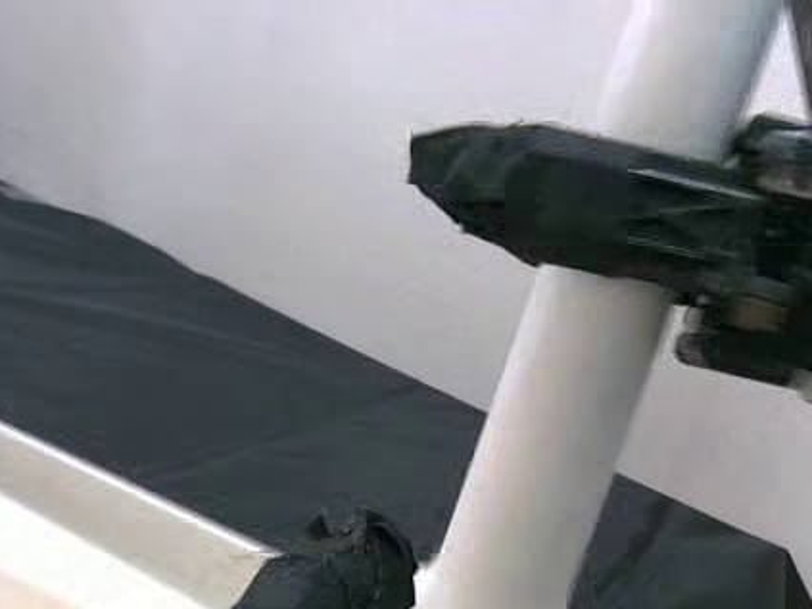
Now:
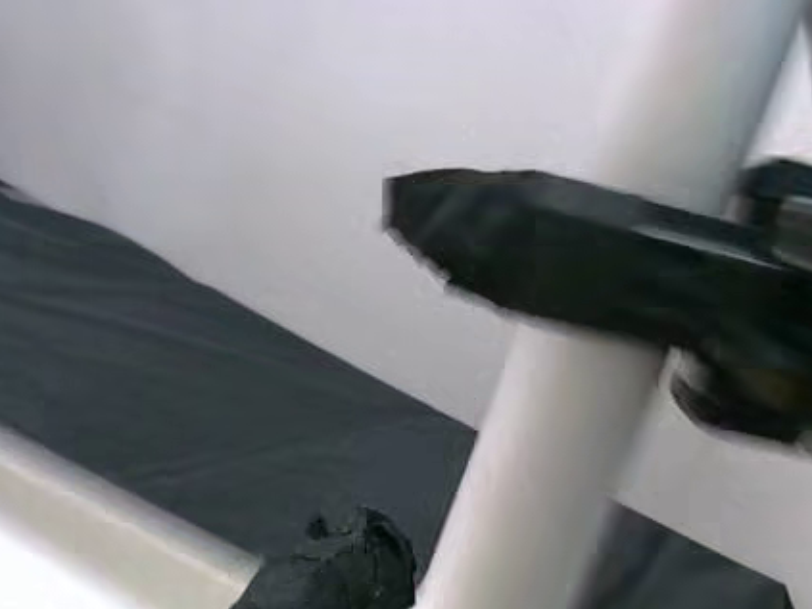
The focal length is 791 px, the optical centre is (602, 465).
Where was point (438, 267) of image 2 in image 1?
moved
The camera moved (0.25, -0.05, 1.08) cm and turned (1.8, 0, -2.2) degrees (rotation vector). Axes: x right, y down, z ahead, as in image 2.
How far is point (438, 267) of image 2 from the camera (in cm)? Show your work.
Match in image 1: it moved, so can't triangulate
Depth by eye ≈ 15.7 cm
